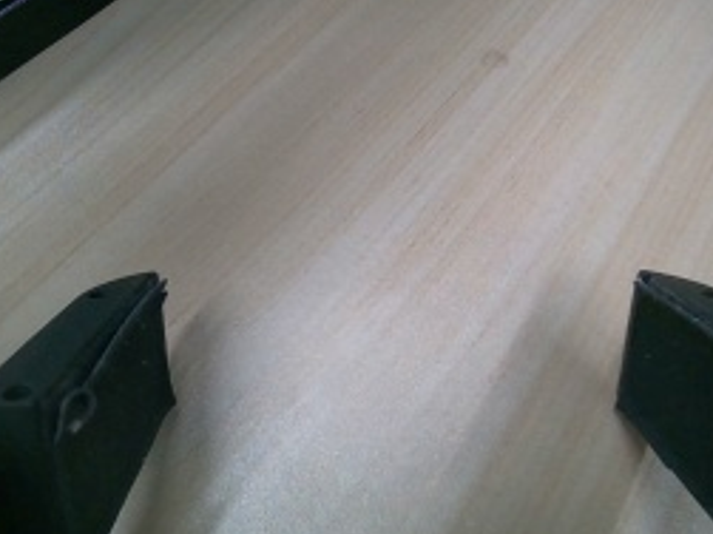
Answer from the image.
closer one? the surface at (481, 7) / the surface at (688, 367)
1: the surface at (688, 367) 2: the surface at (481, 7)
1
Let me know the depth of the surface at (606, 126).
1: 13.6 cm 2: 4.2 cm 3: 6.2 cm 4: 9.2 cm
1
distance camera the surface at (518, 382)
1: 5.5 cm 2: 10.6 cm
2
